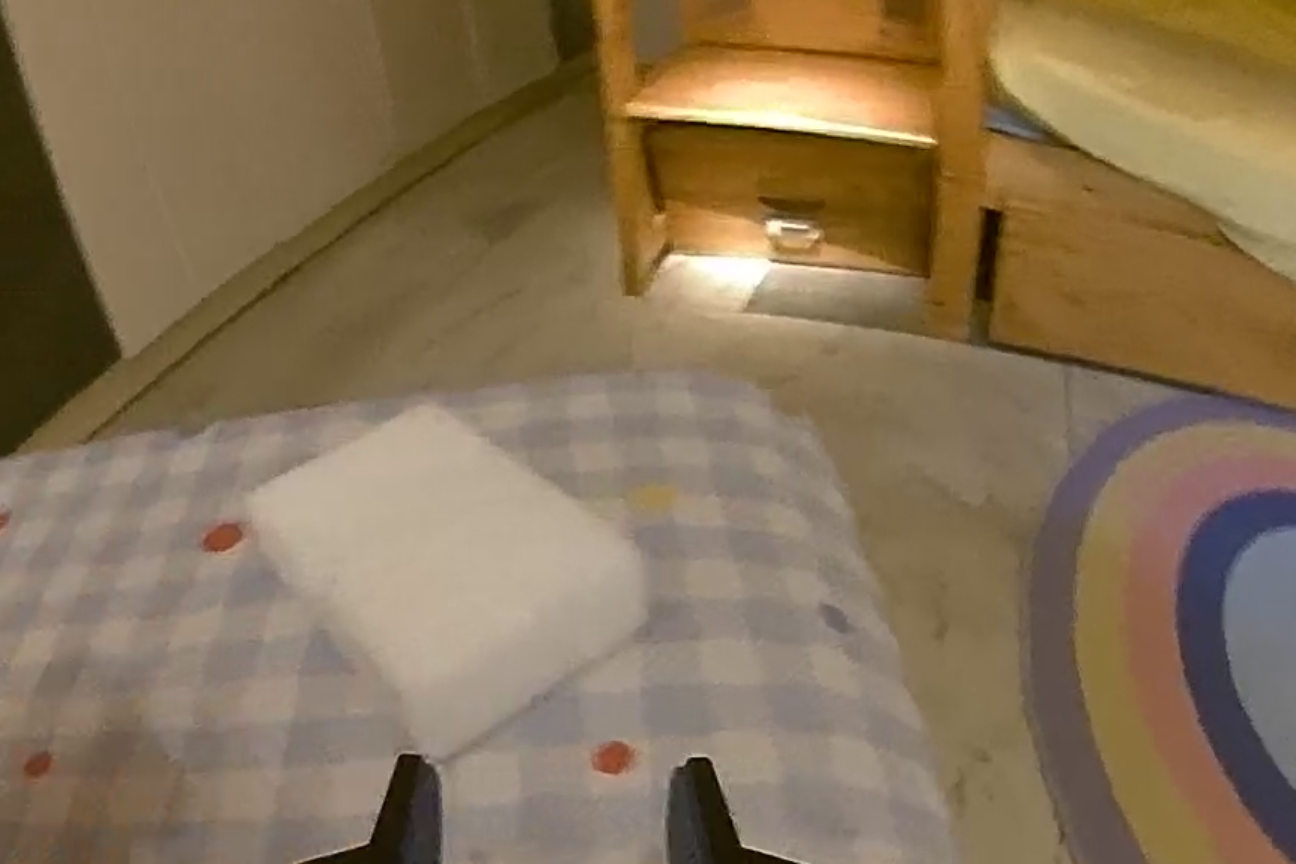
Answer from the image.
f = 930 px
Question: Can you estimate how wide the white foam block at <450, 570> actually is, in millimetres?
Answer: about 69 millimetres

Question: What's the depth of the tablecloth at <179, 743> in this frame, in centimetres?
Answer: about 23.0 centimetres

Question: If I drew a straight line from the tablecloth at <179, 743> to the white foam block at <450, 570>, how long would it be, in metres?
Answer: about 0.088 metres

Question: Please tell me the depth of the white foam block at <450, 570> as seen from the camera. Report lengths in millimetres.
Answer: about 225 millimetres

